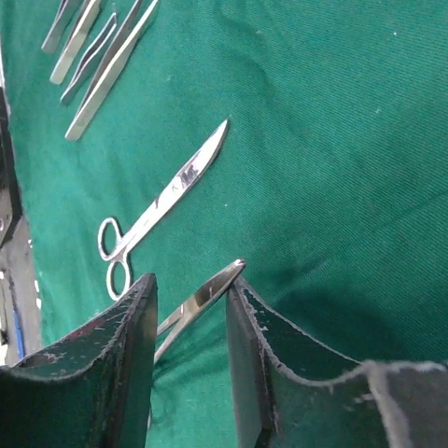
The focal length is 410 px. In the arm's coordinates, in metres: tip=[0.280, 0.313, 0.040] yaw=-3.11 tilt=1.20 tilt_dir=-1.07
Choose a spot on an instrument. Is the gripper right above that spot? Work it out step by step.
Instrument: pixel (124, 42)
Where the gripper would land: (237, 281)
Offset right in the picture: about -0.084 m
Offset up in the picture: about 0.138 m
Picture right, in the arm's axes = (cos(yaw), sin(yaw)) = (cos(-3.11), sin(-3.11)) = (-1.000, -0.032)
Picture up, in the arm's axes = (-sin(yaw), cos(yaw)) = (0.032, -1.000)
Move = offset right * picture right + offset up * picture up = -0.084 * (-1.000, -0.032) + 0.138 * (0.032, -1.000) = (0.088, -0.135) m
Goal = tip + move = (0.280, 0.313) + (0.088, -0.135) = (0.368, 0.178) m
Distance to move = sqrt(0.088^2 + (-0.135)^2) = 0.161 m
Lined up (within 0.02 m)? 0.161 >= 0.02, so no
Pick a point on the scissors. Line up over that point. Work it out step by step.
Scissors: pixel (116, 257)
Where the gripper would land: (237, 281)
Offset right in the picture: about -0.105 m
Offset up in the picture: about 0.012 m
Picture right, in the arm's axes = (cos(yaw), sin(yaw)) = (cos(-3.11), sin(-3.11)) = (-1.000, -0.032)
Picture up, in the arm's axes = (-sin(yaw), cos(yaw)) = (0.032, -1.000)
Move = offset right * picture right + offset up * picture up = -0.105 * (-1.000, -0.032) + 0.012 * (0.032, -1.000) = (0.105, -0.009) m
Goal = tip + move = (0.280, 0.313) + (0.105, -0.009) = (0.385, 0.304) m
Distance to move = sqrt(0.105^2 + (-0.009)^2) = 0.105 m
Already lined up (within 0.02 m)? 0.105 >= 0.02, so no
